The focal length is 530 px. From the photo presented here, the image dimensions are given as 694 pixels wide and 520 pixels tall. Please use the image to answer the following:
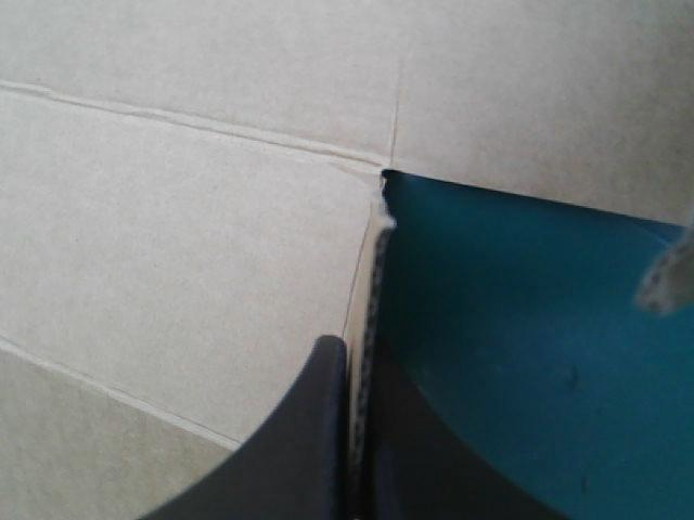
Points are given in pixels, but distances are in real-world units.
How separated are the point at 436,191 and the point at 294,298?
0.065 meters

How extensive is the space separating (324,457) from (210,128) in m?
0.141

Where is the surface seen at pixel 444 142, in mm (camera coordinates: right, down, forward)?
(29, -27, 157)

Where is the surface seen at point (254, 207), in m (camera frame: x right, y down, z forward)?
(-0.032, -0.010, 0.189)

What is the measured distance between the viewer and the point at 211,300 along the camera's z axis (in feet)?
0.671

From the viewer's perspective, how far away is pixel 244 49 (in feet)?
0.579

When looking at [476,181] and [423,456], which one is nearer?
[423,456]

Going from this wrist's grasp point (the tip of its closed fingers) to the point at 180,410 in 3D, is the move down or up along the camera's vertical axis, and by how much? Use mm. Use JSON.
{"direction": "down", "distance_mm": 40}

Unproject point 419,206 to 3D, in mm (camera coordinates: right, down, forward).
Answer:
(22, -9, 163)

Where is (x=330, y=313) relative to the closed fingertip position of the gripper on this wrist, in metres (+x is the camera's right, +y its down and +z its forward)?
(-0.007, -0.005, 0.063)

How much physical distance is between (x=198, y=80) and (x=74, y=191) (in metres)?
0.078

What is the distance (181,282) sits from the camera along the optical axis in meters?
0.209

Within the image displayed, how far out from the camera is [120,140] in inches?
8.13

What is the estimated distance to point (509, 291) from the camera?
0.516 feet

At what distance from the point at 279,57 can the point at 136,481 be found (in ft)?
0.637

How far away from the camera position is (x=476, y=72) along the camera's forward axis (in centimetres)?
14.9

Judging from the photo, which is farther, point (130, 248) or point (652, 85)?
point (130, 248)

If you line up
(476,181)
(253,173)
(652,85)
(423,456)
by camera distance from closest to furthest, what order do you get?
(423,456)
(652,85)
(476,181)
(253,173)

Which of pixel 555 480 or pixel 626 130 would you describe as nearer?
pixel 626 130

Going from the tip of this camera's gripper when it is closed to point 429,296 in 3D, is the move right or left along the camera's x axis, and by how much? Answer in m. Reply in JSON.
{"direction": "right", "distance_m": 0.025}

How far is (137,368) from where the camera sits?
0.746ft

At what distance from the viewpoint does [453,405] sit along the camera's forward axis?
170 mm

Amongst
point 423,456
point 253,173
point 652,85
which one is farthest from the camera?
point 253,173

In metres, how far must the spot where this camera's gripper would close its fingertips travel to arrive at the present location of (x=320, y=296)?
0.065

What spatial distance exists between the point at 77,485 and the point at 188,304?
12.4cm

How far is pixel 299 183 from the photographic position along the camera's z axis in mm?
180

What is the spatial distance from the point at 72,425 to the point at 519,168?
22.9 cm
